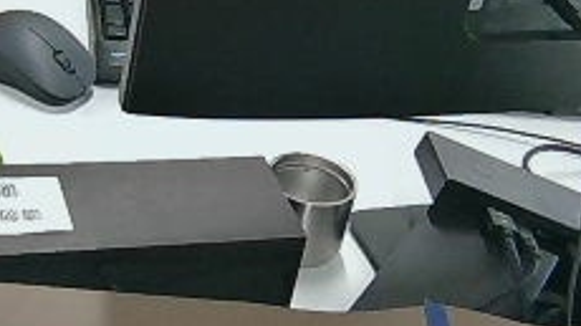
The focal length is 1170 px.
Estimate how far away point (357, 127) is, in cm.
87.3
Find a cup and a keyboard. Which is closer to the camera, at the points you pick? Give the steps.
Cup: at (317, 185), depth ≈ 74.0 cm
Keyboard: at (109, 3), depth ≈ 94.0 cm
Depths: 74.0 < 94.0
Closer: cup
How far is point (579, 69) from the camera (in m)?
0.654
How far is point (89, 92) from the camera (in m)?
0.848
